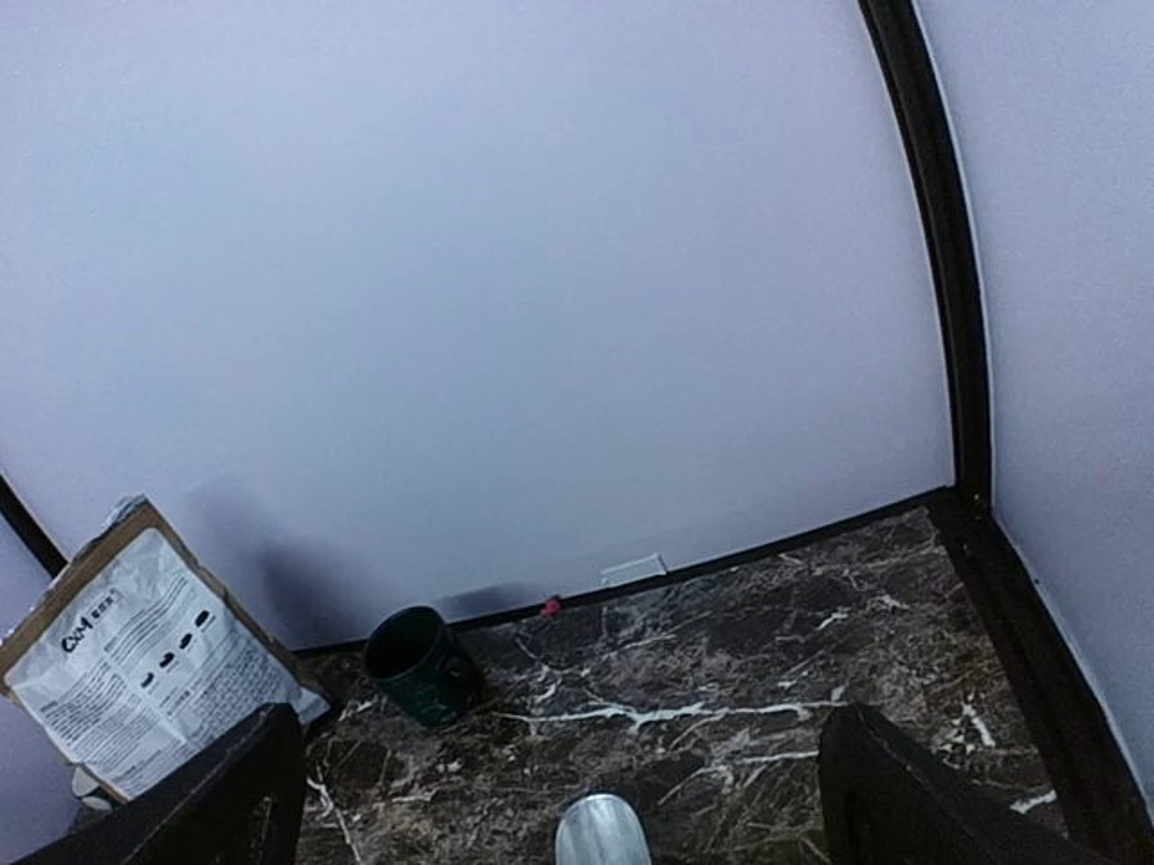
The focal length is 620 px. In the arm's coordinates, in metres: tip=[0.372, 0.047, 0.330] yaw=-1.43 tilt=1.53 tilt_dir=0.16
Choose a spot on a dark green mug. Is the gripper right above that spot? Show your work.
Dark green mug: at (439, 671)
Where the gripper would land: below the picture
Error right in the picture ≈ -0.232 m
Error up in the picture ≈ 0.287 m
Picture right, in the arm's axes = (cos(yaw), sin(yaw)) = (cos(-1.43), sin(-1.43)) = (0.140, -0.990)
Picture up, in the arm's axes = (-sin(yaw), cos(yaw)) = (0.990, 0.140)
Move = error right × picture right + error up × picture up = -0.232 × (0.140, -0.990) + 0.287 × (0.990, 0.140) = (0.252, 0.270) m
Goal = tip + move = (0.372, 0.047) + (0.252, 0.270) = (0.624, 0.317) m
Length of the move = √(0.252² + 0.270²) = 0.369 m
Lined up (within 0.02 m)? 0.369 ≥ 0.02, so no
